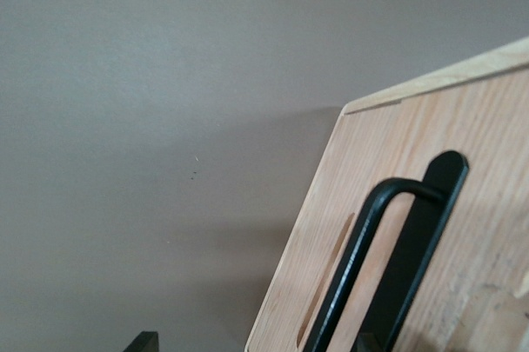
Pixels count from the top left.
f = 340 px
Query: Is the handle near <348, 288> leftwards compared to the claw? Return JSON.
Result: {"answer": false}
